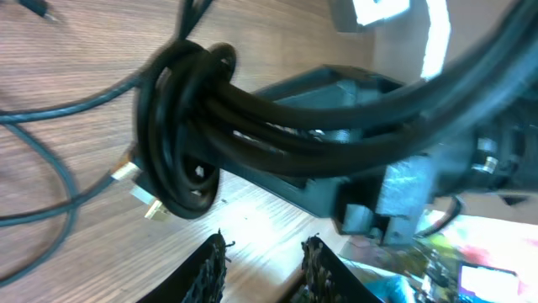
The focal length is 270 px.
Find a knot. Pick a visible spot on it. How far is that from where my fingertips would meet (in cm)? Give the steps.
Where the fingertips would meet: pixel (267, 248), depth ≈ 9.5 cm
Knot: pixel (187, 68), depth ≈ 9.7 cm
Ahead = object depth − fingertip depth = 9.7 − 9.5 = 0.2 cm
Right of the fingertips ≈ -2.8 cm
Down from the fingertips ≈ -6.3 cm
Distance = √(ahead² + right² + down²) = √(0.2² + (-2.8)² + (-6.3)²) = 6.9 cm
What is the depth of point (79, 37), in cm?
22.4
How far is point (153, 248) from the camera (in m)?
0.29
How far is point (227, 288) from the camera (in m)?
0.38
